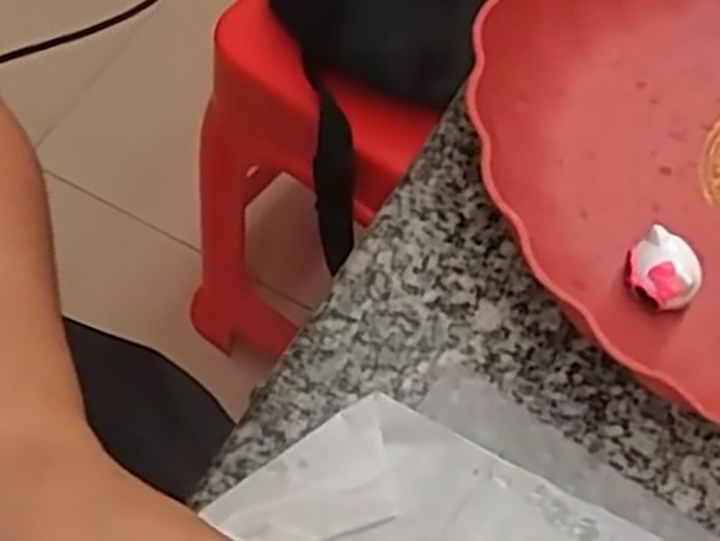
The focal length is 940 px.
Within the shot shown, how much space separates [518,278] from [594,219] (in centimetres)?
3.7

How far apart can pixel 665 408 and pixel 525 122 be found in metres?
0.115

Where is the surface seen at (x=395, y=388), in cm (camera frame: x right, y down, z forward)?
(1.2, 3.9, 31.0)

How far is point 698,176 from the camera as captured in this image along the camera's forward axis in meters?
0.350

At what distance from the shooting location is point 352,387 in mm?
310

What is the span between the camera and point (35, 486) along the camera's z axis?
0.206 metres

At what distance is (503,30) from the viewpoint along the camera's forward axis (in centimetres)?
34.1

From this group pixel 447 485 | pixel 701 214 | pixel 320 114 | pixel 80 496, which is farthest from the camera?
pixel 320 114

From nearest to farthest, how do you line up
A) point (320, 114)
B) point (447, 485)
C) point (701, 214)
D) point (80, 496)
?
point (80, 496)
point (447, 485)
point (701, 214)
point (320, 114)

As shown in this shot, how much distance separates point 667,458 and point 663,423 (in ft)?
0.038

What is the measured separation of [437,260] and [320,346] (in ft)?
0.171

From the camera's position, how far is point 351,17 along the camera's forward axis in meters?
0.664

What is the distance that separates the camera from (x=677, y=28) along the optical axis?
1.259 ft

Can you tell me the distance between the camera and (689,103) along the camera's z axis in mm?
364

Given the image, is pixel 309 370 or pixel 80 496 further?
pixel 309 370

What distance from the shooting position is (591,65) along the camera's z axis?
0.367m

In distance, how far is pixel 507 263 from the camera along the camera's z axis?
1.090ft

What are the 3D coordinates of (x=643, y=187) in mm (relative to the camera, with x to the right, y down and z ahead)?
(104, -30, 347)

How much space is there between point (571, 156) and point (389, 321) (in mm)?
95

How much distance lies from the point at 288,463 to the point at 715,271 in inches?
6.35

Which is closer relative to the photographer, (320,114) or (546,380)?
(546,380)

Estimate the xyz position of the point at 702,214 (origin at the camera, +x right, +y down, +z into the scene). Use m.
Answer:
(0.124, -0.020, 0.342)
